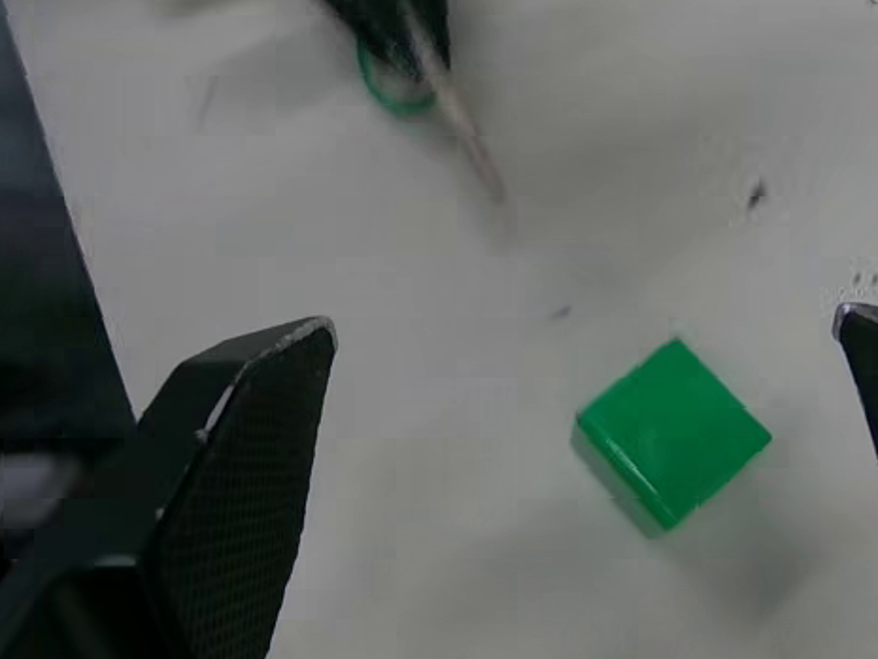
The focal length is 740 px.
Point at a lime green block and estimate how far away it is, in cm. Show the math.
Pixel: (665, 429)
Edges: (615, 384), (717, 491)
Apparent size = √((717 − 615)² + (491 − 384)²) = 148 px
Physical size ≈ 2.9 cm
Distance from the camera = focal length × physical size ÷ apparent size = 740 × 2.9 ÷ 148 = 14.5 cm
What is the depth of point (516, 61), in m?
0.213
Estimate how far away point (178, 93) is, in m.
0.215
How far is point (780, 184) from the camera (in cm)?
19.8
